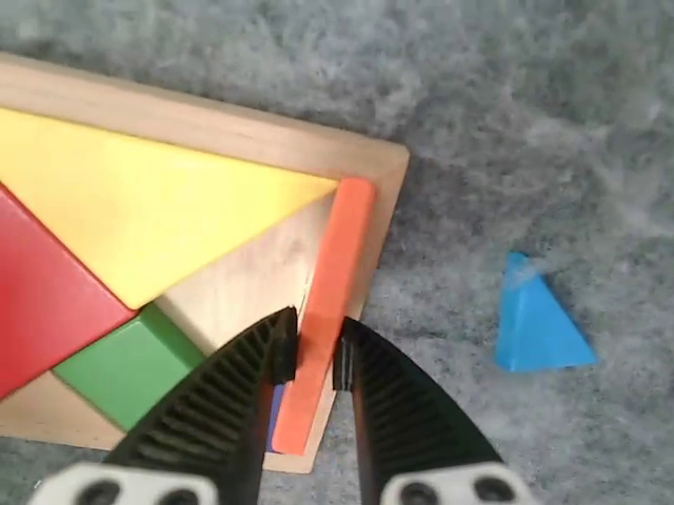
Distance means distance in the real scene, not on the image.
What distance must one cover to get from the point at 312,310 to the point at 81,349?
7.3 centimetres

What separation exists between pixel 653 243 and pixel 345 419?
112 mm

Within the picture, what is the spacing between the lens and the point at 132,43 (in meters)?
0.109

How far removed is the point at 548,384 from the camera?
160mm

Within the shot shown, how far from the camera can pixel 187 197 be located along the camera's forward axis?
0.387 feet

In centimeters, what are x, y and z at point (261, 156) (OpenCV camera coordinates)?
(-2.0, -2.3, 11.3)

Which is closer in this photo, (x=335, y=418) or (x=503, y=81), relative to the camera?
(x=503, y=81)

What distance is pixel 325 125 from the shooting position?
11.7cm

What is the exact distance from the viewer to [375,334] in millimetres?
119

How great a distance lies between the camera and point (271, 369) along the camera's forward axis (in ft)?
0.351

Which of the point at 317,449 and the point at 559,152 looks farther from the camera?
the point at 317,449

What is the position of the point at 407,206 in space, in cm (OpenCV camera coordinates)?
(1.6, -1.3, 12.9)

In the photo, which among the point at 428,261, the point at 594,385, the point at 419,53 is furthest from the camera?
the point at 594,385

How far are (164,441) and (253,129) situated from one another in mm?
68

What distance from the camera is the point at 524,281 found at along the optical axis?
13.3 centimetres

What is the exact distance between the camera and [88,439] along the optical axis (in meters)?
0.158

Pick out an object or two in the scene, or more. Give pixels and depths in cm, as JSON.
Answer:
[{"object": "square wooden tray", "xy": [211, 119], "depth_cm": 10.9}, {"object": "yellow triangle", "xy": [158, 217], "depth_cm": 12.0}]

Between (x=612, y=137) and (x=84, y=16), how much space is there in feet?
0.423
